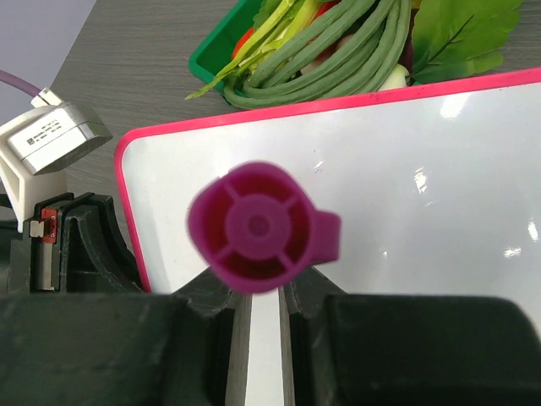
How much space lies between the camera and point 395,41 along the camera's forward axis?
267 millimetres

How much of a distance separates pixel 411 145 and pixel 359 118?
1.09 inches

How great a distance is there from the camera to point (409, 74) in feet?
0.911

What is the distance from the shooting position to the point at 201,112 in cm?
42.6

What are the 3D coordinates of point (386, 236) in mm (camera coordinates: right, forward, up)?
(59, 169, -17)

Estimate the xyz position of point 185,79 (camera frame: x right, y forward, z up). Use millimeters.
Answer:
(-120, 458, 172)

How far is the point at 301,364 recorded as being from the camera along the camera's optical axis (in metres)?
0.057

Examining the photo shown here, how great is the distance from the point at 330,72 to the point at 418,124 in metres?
0.145

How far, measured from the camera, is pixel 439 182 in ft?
0.497

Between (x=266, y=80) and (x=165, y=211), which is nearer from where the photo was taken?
(x=165, y=211)

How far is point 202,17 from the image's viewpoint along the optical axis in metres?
0.488

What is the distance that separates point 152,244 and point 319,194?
0.381 ft

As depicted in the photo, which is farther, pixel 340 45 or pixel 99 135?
pixel 340 45

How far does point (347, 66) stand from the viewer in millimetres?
269

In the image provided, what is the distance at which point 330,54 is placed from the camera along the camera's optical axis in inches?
11.13

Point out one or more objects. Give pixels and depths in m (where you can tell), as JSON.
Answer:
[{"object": "marker", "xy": [258, 227]}, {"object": "veg basket", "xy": [210, 61], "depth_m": 0.382}]

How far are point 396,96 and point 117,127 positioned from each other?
434 millimetres

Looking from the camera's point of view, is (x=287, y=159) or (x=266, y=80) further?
(x=266, y=80)
